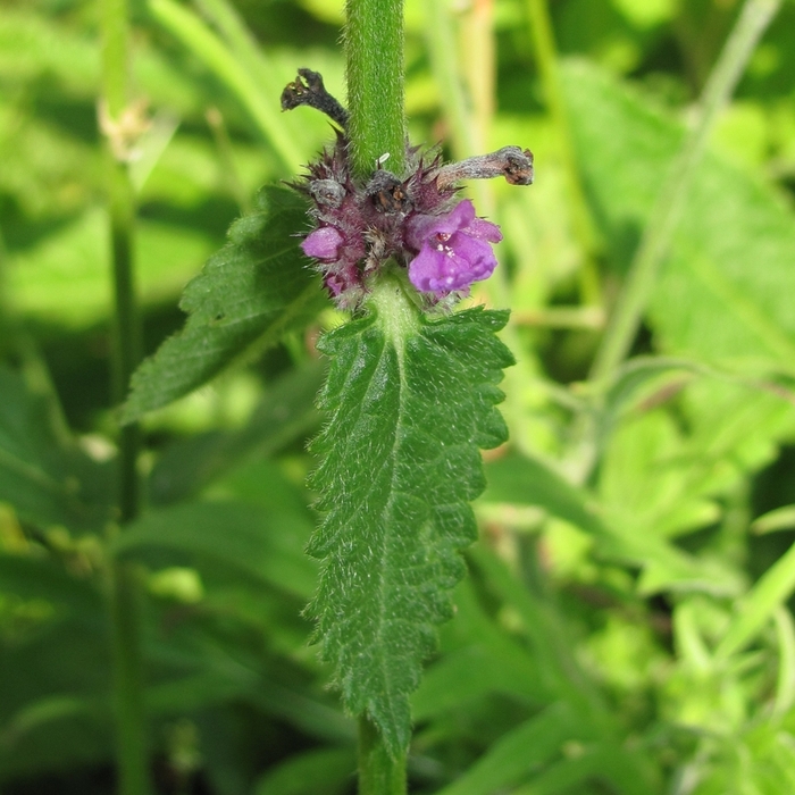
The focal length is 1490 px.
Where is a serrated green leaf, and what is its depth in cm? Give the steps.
Position in the image: (398, 490)
Opposite edges: (391, 752), (404, 295)
Size in pixels = √((404 - 391)² + (752 - 295)²) = 457 px
Physical size ≈ 4.5 cm
Depth = focal length · physical size / size in pixels = 1490 · 4.5 / 457 = 14.7 cm
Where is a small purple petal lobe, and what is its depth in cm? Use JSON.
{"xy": [451, 250], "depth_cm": 14.4}
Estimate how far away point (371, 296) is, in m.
0.15
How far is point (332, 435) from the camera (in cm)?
14.4
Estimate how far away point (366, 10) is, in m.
0.14
